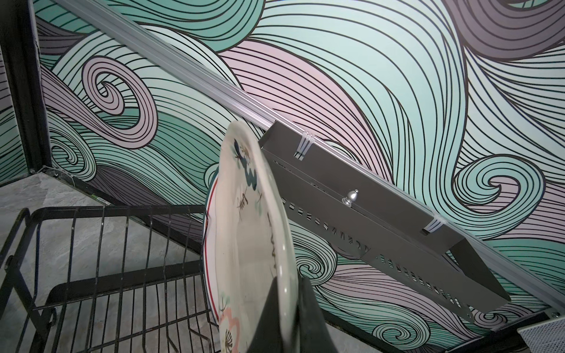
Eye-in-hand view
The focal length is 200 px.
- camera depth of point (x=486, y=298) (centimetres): 27
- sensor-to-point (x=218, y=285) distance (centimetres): 19
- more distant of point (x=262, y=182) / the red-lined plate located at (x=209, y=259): red-lined plate located at (x=209, y=259)
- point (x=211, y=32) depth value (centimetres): 32
